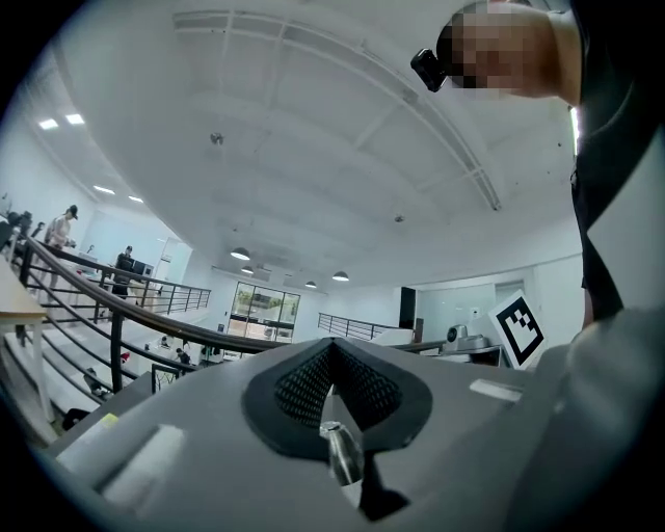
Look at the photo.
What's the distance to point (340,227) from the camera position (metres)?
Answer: 4.398 metres
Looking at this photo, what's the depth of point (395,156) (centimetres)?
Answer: 209.0 centimetres
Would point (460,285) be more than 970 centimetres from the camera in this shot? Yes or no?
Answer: No
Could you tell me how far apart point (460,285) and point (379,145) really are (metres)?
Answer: 4.473 metres
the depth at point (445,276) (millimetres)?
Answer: 3082 millimetres
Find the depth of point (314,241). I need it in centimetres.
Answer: 526.3 centimetres
